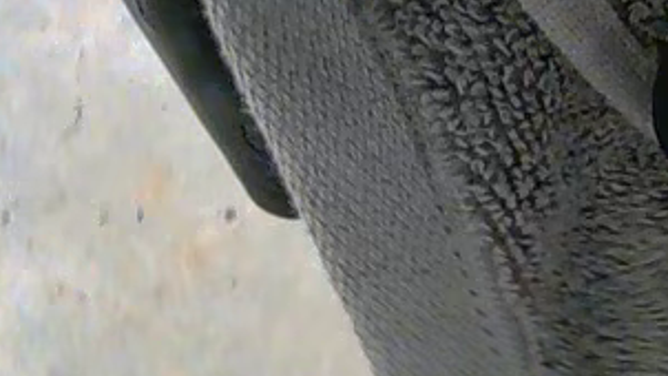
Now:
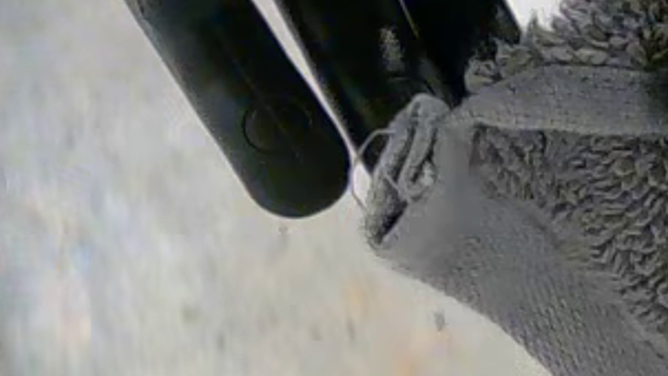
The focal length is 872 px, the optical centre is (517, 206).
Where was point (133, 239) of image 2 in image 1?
out of view
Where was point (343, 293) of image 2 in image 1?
[136, 178]
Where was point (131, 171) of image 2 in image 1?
out of view
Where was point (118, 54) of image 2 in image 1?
out of view
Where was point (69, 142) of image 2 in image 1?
out of view
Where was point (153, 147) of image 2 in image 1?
out of view
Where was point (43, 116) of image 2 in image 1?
out of view
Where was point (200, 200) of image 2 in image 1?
out of view
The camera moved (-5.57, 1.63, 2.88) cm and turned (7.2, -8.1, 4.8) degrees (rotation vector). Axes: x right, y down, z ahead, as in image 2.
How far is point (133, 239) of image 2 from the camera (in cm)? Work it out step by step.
Same point in image 1: out of view, so can't triangulate
Estimated depth ≈ 66.7 cm
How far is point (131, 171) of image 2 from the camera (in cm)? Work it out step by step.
Same point in image 1: out of view, so can't triangulate
Estimated depth ≈ 70.3 cm
